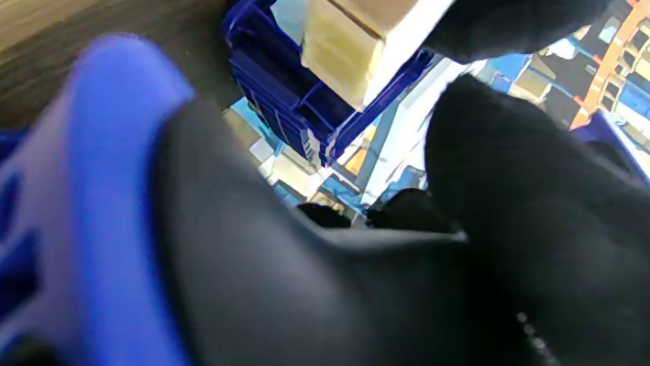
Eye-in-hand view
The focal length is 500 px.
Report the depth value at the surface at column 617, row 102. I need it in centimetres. 97.9 cm
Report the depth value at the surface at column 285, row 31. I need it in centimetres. 41.4 cm
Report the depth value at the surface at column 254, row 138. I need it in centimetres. 71.5 cm
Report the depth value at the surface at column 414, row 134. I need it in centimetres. 79.1 cm
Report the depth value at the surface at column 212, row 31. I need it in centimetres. 45.3 cm
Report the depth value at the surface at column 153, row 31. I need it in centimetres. 36.7 cm
